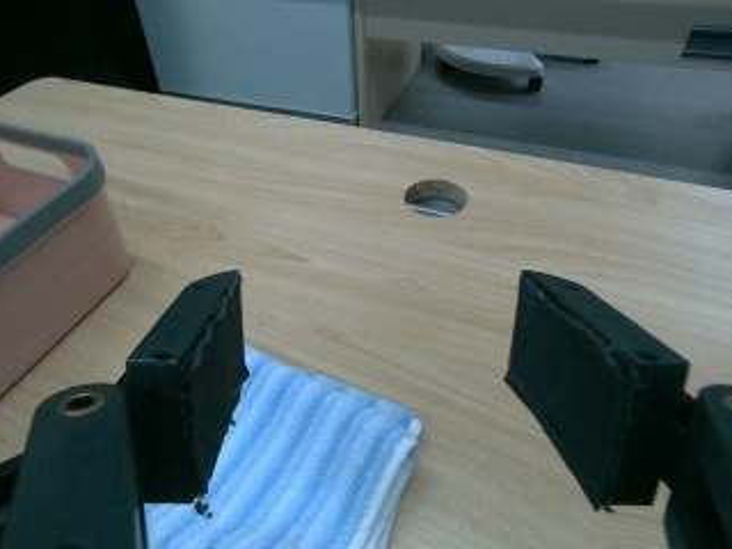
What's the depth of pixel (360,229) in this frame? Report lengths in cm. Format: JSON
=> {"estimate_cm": 37.1}
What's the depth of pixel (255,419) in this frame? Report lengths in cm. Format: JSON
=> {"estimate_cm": 23.7}
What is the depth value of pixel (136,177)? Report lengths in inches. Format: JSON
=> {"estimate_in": 17.0}
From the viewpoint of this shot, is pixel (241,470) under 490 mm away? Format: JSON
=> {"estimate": true}
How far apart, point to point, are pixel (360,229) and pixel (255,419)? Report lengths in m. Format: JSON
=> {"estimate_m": 0.177}
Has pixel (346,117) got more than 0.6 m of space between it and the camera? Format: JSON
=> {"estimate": true}
